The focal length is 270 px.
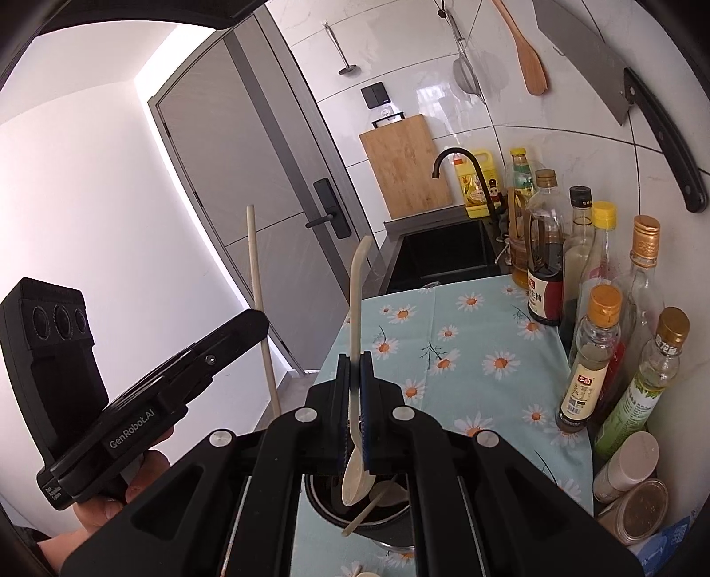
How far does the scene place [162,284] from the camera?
1.16m

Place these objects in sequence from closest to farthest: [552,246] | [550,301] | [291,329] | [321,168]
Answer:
[552,246] < [550,301] < [321,168] < [291,329]

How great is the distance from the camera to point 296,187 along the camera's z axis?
113.2cm

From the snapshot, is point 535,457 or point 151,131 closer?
point 535,457

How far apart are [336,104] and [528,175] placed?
29.84 inches

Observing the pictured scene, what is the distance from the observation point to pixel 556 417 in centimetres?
25.4

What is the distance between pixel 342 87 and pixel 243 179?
2.120 ft

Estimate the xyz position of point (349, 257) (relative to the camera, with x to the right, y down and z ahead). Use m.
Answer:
(-0.013, -0.175, 1.264)

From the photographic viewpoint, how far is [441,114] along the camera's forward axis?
0.78 m

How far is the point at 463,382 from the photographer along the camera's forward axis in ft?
1.26

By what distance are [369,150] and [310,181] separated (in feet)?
1.01

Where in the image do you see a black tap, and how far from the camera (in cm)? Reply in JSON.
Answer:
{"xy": [483, 182], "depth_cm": 74.1}

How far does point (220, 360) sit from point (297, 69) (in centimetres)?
116.2

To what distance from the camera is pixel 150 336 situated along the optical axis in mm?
1061

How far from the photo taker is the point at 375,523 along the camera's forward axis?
134 mm

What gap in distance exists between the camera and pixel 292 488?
0.169 ft

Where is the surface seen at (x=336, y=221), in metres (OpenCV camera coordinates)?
(-0.070, -0.321, 1.162)

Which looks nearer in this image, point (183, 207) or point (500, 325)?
point (500, 325)
